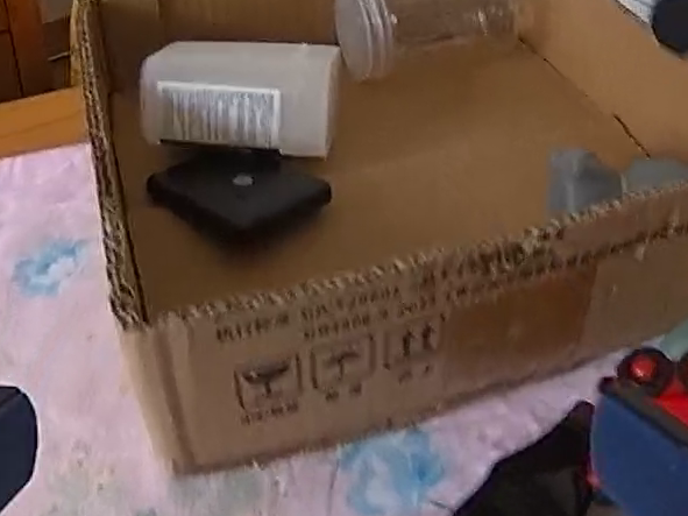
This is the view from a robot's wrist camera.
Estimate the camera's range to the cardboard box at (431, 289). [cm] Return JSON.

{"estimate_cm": 25.7}

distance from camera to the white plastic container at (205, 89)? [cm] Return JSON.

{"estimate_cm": 36.7}

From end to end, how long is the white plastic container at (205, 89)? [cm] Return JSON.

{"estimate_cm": 8.5}

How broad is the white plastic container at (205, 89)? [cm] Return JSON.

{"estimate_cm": 4.7}

